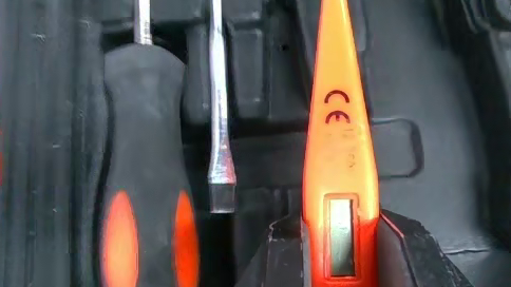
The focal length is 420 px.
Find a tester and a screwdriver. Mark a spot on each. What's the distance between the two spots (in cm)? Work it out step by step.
Tester: at (332, 213), depth ≈ 8.8 cm
Screwdriver: at (147, 265), depth ≈ 10.5 cm
Gap in the image plane ≈ 4.7 cm
Depth gap = 10.5 − 8.8 = 1.7 cm
Total distance = √(gap in the image plane² + depth gap²) = √(4.7² + 1.7²) = 5.0 cm
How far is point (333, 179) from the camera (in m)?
0.089
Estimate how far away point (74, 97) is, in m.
0.117
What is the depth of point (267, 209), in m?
0.123
